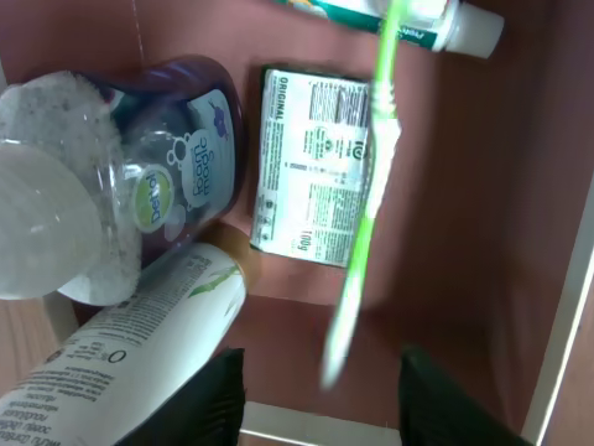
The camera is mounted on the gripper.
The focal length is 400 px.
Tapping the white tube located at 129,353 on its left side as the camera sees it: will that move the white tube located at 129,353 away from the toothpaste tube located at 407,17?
No
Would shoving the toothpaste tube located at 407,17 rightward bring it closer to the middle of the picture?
No
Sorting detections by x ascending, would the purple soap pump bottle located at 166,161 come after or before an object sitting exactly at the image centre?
Before
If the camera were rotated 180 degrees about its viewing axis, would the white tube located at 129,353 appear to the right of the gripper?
Yes
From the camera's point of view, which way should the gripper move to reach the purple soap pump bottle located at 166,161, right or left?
Left
